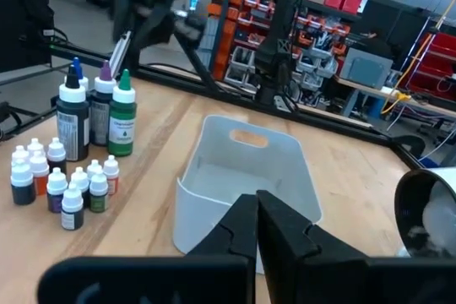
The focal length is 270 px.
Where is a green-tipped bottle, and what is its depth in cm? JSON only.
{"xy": [123, 101], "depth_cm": 35.2}
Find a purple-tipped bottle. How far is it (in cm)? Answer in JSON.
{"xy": [105, 83], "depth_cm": 35.9}
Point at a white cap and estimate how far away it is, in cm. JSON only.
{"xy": [56, 148], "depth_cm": 30.4}
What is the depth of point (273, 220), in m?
0.08
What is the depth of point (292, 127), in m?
0.68
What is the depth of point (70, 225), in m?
0.26
